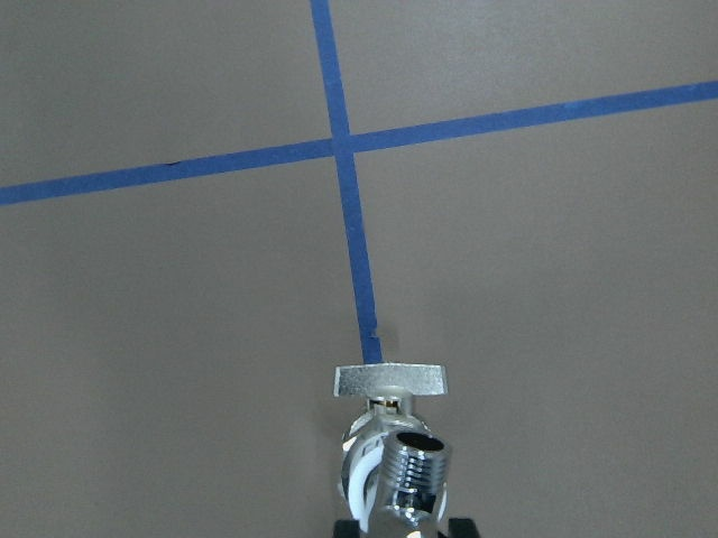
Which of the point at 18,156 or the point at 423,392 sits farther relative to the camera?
the point at 18,156

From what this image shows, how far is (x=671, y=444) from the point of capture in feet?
0.862

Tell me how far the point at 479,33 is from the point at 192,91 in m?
0.161

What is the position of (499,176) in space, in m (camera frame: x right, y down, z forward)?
(0.075, -0.049, 0.277)

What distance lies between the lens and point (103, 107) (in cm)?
28.6

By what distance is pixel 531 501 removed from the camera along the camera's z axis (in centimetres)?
26.2

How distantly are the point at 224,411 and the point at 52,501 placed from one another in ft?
0.333

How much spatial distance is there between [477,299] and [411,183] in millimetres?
71

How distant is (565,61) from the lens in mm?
281

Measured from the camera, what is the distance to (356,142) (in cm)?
28.1

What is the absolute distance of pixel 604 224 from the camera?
10.76 inches

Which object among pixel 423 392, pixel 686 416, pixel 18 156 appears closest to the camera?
pixel 423 392

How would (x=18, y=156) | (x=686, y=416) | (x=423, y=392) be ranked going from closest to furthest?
(x=423, y=392) < (x=686, y=416) < (x=18, y=156)

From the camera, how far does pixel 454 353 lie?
0.885 feet

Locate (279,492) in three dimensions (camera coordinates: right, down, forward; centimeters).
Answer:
(-4.1, 11.6, 26.6)

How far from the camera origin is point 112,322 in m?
0.276

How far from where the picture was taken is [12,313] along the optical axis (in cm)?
27.8

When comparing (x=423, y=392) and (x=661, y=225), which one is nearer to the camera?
(x=423, y=392)

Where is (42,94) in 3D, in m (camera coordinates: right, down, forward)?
(-0.177, -0.096, 0.288)

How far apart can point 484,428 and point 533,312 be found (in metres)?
0.066

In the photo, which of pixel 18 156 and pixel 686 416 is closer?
pixel 686 416

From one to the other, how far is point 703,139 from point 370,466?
247 millimetres

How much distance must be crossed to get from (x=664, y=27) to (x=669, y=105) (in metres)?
0.044
